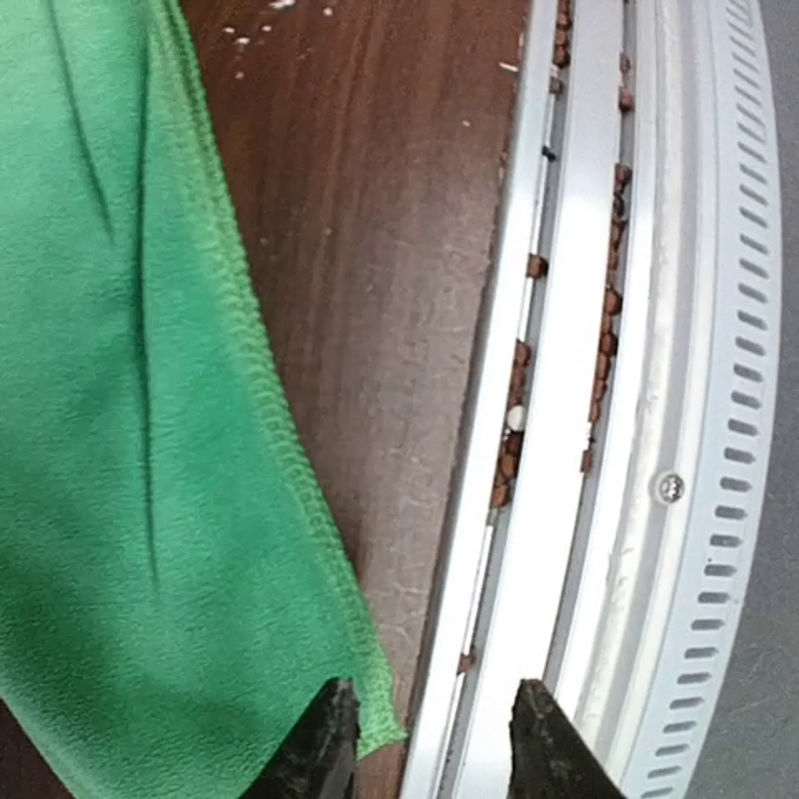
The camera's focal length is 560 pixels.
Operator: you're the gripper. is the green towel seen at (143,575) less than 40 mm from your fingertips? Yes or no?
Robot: no
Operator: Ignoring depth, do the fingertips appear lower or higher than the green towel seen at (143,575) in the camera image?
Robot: lower
